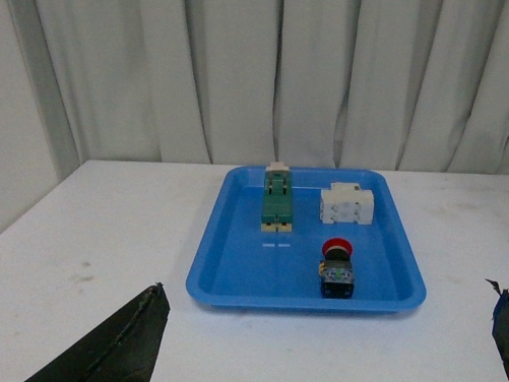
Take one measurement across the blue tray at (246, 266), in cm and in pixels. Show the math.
Actual size ~ 25.7 cm
Opposite edges: (204, 236), (408, 242)
Apparent size = sqrt((408 - 204)**2 + (242 - 236)**2) = 204 px
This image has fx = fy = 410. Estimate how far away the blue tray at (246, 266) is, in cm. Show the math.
Depth = focal length * actual size / apparent size = 410 * 25.7 / 204 = 51.7 cm
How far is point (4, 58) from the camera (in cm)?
56.7
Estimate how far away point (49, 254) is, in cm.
52.8
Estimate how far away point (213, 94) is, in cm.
66.1
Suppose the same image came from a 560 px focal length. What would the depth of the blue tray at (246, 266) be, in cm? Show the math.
Depth = focal length * actual size / apparent size = 560 * 25.7 / 204 = 70.5 cm
